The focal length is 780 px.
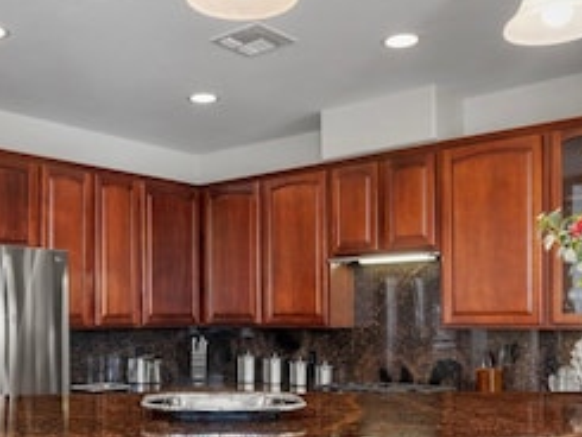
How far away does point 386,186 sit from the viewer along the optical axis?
15.1 feet

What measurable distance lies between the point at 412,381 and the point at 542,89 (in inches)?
70.6

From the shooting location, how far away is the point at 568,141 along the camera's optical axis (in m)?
4.02

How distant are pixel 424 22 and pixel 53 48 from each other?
1686mm

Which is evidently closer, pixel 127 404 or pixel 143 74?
pixel 127 404

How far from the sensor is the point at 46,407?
70.9 inches

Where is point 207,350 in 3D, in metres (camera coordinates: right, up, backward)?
(-0.62, -0.98, -5.68)

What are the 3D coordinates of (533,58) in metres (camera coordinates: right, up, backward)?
(1.17, 0.77, -4.09)

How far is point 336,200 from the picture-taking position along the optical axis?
4.79 metres

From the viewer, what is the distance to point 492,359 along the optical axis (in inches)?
176

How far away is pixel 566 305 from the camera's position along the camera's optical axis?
3.91 meters

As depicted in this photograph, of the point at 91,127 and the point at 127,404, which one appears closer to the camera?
the point at 127,404

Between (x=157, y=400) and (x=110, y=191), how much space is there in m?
3.32

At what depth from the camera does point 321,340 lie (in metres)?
5.21

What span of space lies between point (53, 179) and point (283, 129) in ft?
5.25

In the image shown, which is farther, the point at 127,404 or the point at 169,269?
the point at 169,269

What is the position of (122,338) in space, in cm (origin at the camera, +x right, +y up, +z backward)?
(-116, -83, -521)

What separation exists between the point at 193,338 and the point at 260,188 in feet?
4.18

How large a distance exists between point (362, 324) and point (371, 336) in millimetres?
95

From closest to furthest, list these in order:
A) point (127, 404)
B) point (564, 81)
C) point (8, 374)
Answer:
point (127, 404)
point (8, 374)
point (564, 81)

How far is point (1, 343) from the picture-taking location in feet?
12.2

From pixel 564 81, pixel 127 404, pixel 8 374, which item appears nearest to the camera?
pixel 127 404

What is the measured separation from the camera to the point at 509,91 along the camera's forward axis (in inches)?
181
